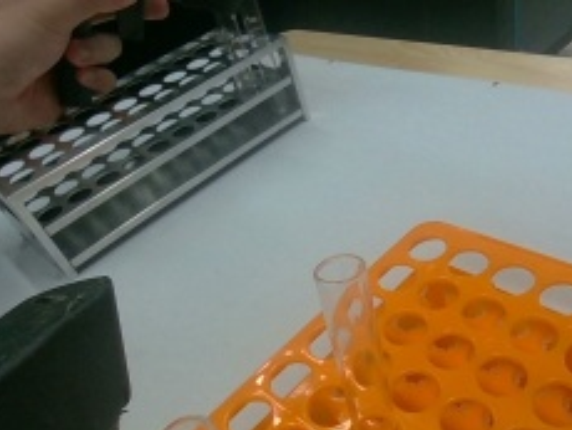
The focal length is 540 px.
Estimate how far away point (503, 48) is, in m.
1.586
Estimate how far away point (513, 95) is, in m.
0.436
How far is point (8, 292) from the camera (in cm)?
39.1
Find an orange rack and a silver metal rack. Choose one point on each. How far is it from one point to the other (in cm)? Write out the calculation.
Orange rack: at (523, 339), depth ≈ 20.9 cm
Silver metal rack: at (83, 177), depth ≈ 37.7 cm
Offset across the image ≈ 27.4 cm
Depth offset = 37.7 - 20.9 = 16.8 cm
Distance = √(offset across the image² + depth offset²) = √(27.4² + 16.8²) = 32.1 cm
